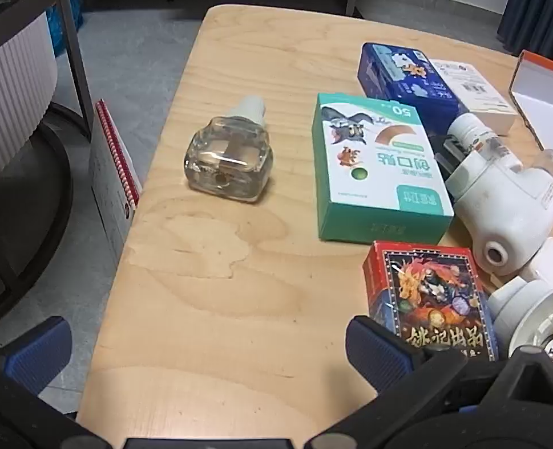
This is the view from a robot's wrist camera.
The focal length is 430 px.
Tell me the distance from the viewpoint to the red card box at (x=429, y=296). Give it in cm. about 19.2cm
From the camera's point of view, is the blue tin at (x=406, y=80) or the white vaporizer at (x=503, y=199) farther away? the blue tin
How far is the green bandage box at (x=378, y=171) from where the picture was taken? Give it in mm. about 226mm
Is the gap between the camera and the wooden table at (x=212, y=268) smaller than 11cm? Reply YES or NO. NO
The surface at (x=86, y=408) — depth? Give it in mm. about 156mm
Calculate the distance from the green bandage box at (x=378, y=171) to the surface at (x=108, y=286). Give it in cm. about 51.8cm
